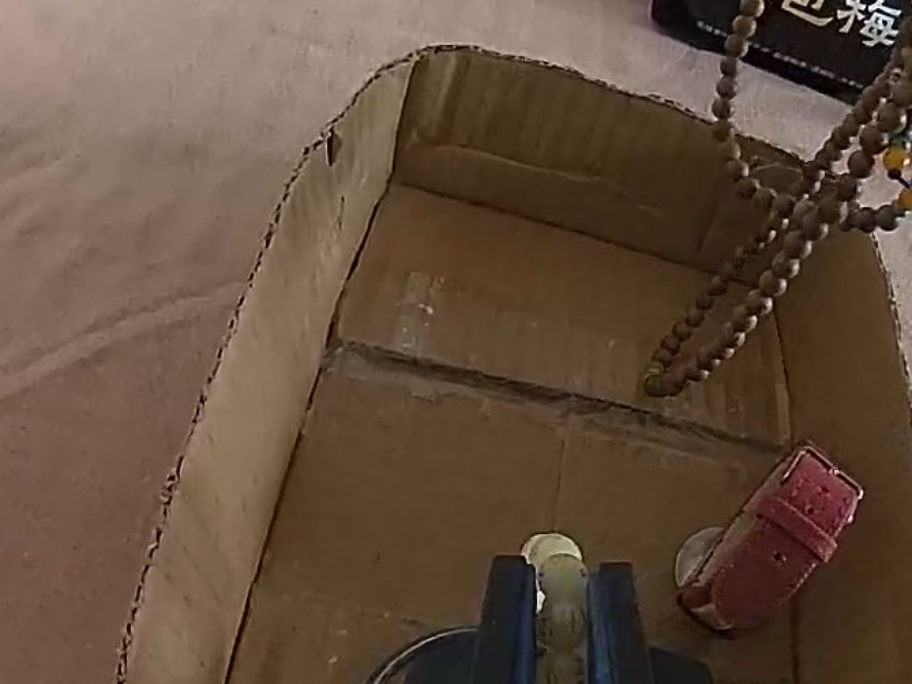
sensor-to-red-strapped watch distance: 0.193 meters
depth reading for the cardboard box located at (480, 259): 0.286 meters
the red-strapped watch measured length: 0.054 meters
